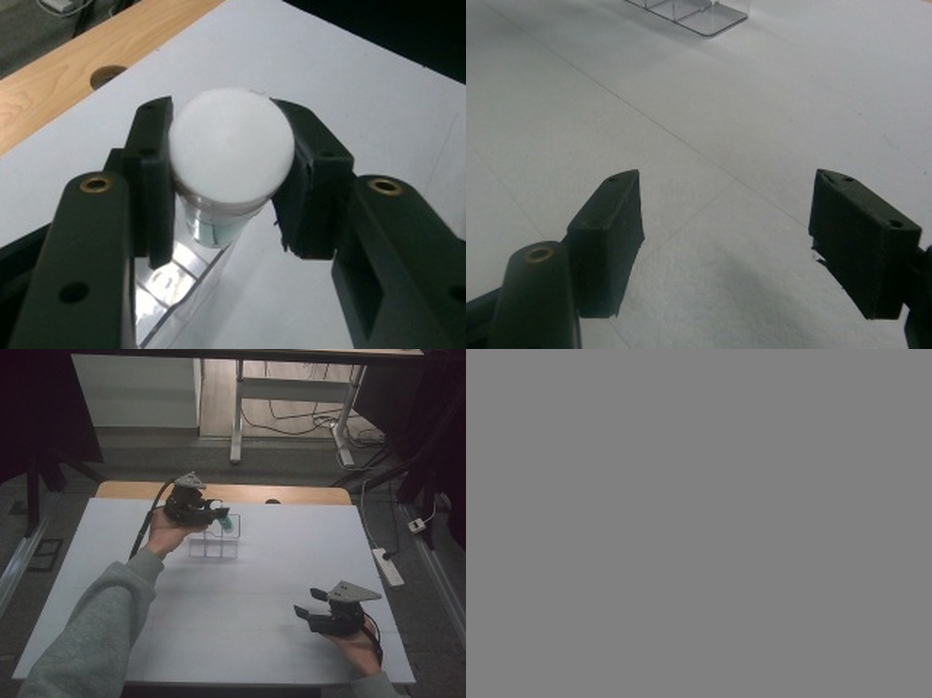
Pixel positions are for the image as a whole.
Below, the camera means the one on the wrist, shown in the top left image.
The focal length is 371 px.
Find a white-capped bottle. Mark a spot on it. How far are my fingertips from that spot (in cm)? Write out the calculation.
Where the fingertips would meet: at (212, 149), depth ≈ 10.8 cm
White-capped bottle: at (230, 159), depth ≈ 9.3 cm
Ahead = object depth − fingertip depth = 9.3 − 10.8 = -1.5 cm
Right of the fingertips ≈ 0.4 cm
Down from the fingertips ≈ 0.3 cm
Total distance = √(ahead² + right² + down²) = √((-1.5)² + 0.4² + 0.3²) = 1.6 cm
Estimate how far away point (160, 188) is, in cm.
8.5
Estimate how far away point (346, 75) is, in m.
0.410
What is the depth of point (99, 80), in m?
0.392
